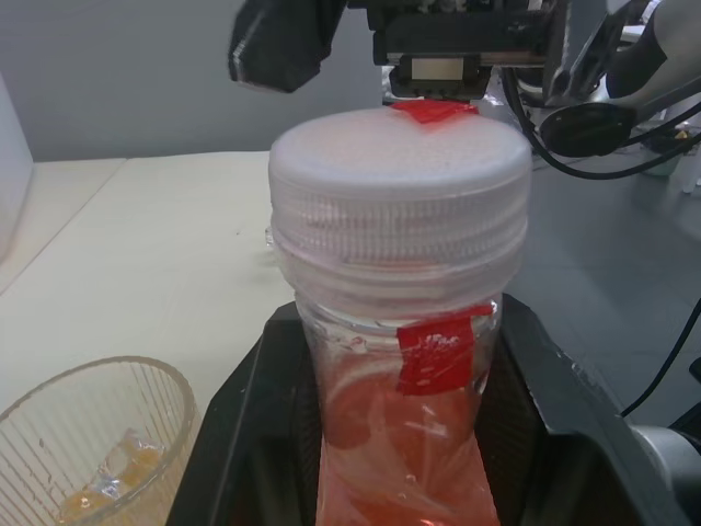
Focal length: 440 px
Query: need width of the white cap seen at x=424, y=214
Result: About 34 millimeters
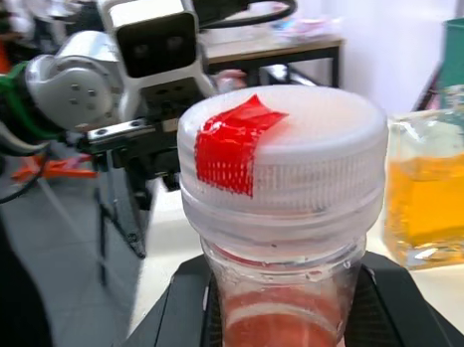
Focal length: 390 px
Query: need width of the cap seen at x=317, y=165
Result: About 36 millimeters
